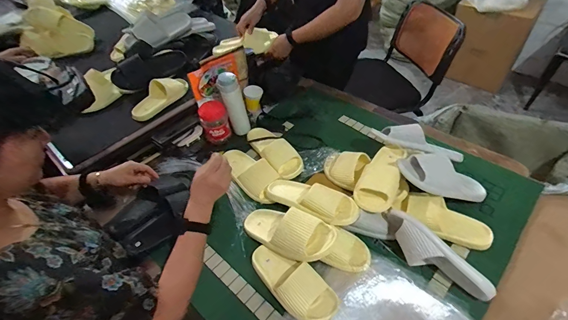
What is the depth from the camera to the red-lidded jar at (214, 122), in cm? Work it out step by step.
Edge pixels: (209, 100), (221, 143)
Actual span parallel to the image plane ≈ 15.4 cm
Apparent span = √((221 − 209)² + (143 − 100)²) = 45 px
Focal length ≈ 320 px
Distance from the camera = focal length × actual span ÷ apparent span = 320 × 15.4 ÷ 45 = 109.5 cm
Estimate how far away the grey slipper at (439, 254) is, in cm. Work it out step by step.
Edge pixels: (384, 213), (488, 301)
Actual span parallel to the image plane ≈ 30.9 cm
Apparent span = √((488 − 384)² + (301 − 213)²) = 136 px
Distance from the camera = focal length × actual span ÷ apparent span = 320 × 30.9 ÷ 136 = 72.7 cm
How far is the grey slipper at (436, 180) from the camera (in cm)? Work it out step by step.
Edge pixels: (398, 167), (485, 189)
Actual span parallel to the image plane ≈ 23.5 cm
Apparent span = √((485 − 398)² + (189 − 167)²) = 90 px
Distance from the camera = focal length × actual span ÷ apparent span = 320 × 23.5 ÷ 90 = 83.6 cm
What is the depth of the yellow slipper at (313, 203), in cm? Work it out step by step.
Edge pixels: (271, 182), (357, 218)
Actual span parallel to the image plane ≈ 25.4 cm
Apparent span = √((357 − 271)² + (218 − 182)²) = 93 px
Distance from the camera = focal length × actual span ÷ apparent span = 320 × 25.4 ÷ 93 = 87.4 cm
